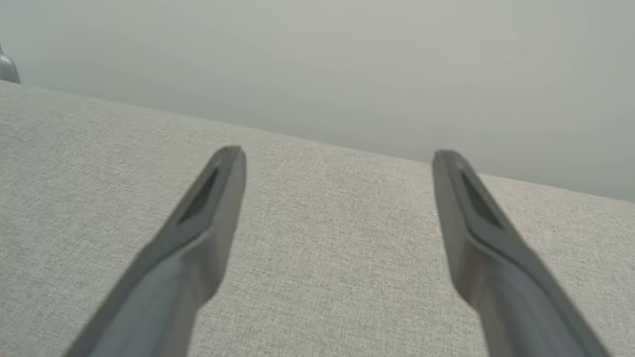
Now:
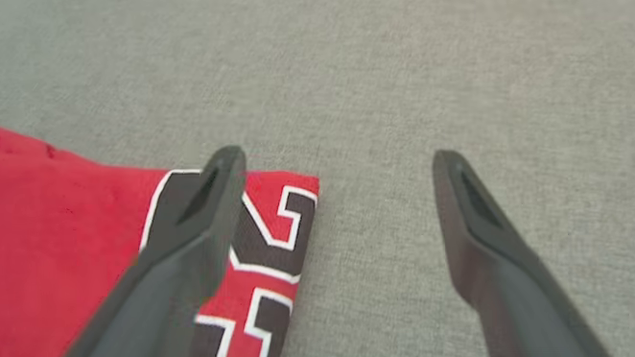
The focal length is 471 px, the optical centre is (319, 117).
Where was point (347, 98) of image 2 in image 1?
hidden
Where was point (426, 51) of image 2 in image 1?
[272, 256]
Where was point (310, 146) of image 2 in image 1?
hidden
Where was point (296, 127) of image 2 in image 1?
hidden
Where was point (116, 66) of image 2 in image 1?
out of view
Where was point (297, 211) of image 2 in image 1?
out of view
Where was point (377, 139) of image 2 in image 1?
[206, 344]
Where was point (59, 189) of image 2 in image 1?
out of view
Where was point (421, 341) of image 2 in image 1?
out of view
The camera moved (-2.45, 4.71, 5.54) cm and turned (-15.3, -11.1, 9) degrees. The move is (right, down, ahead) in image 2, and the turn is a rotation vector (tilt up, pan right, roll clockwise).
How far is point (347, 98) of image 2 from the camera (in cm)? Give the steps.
Match in image 1: hidden, so can't triangulate
Depth ≈ 27.1 cm
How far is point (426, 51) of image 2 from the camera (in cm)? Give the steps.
Match in image 1: (272, 256)
Lens distortion: small
Corrected for the turn = (272, 256) rotated by (15.3, 11.1, -9) degrees = (376, 125)
Parallax in y = 125 - 51 = 74 px
Pixels from centre = 125 - 117 = 8 px
Depth = (focal length · move down - pixels from centre · move ahead) / parallax = (471 · 4.71 - 8 · 5.54) / 74 = (2218.41 - 44.32) / 74 = 2174.09 / 74 = 29.4 cm
